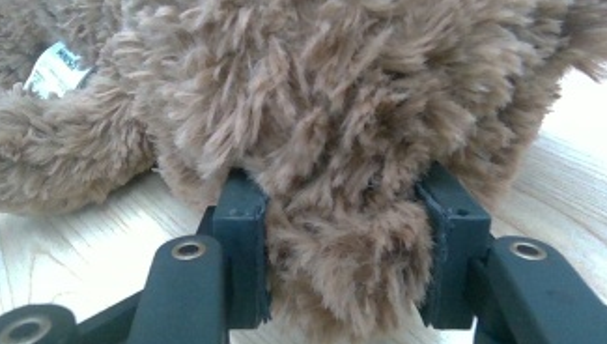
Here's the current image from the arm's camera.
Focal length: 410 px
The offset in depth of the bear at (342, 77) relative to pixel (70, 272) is -8.2cm.
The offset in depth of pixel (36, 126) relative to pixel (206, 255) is 8.2cm.
